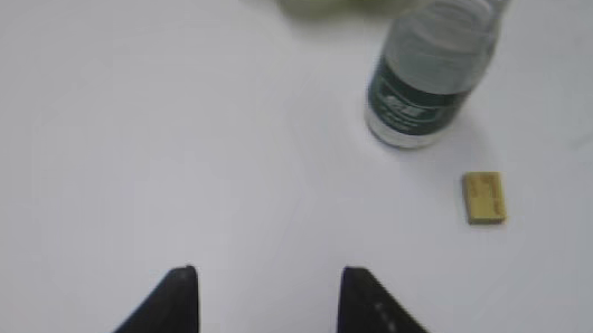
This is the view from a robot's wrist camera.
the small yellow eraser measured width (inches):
0.8
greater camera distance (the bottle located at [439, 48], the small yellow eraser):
small yellow eraser
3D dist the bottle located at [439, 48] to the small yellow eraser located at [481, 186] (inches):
4.5
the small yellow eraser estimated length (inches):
1.2
